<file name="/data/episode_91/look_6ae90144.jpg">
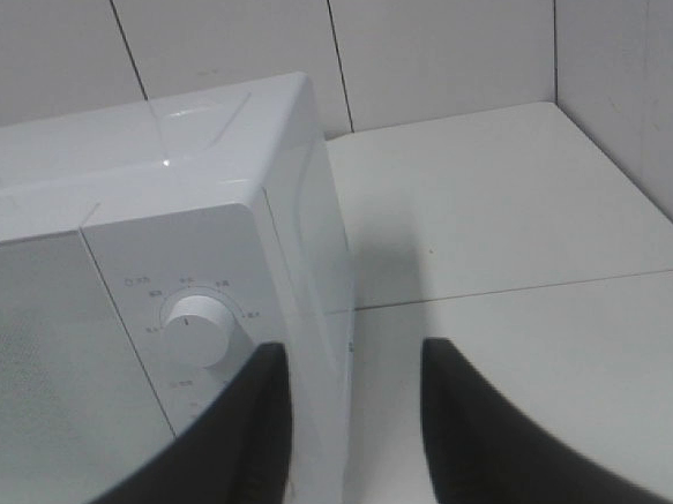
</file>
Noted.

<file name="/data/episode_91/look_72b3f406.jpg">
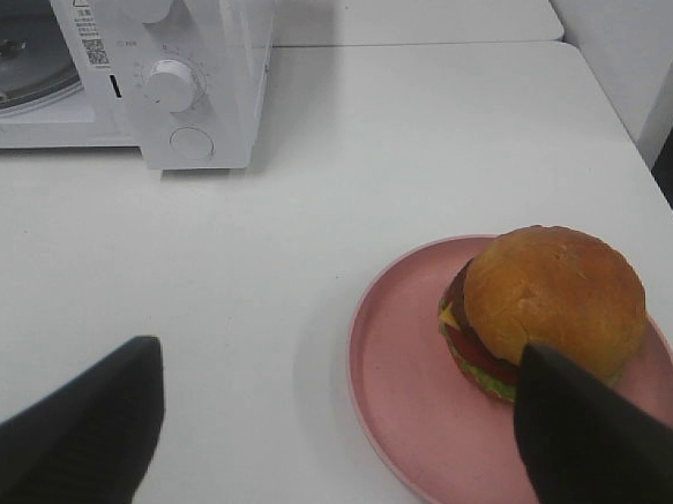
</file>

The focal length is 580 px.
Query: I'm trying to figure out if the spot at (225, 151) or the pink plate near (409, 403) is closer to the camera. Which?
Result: the pink plate near (409, 403)
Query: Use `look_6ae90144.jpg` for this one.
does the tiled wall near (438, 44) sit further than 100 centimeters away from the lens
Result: no
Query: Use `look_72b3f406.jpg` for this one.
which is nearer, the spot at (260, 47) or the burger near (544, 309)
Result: the burger near (544, 309)
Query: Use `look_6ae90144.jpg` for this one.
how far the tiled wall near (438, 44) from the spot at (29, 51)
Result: 50.4 centimeters
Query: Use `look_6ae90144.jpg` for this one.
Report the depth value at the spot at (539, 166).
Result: 61.8 centimeters
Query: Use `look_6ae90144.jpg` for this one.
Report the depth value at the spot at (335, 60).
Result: 72.9 centimeters
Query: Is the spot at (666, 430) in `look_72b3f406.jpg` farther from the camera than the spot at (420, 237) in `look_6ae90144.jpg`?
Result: no
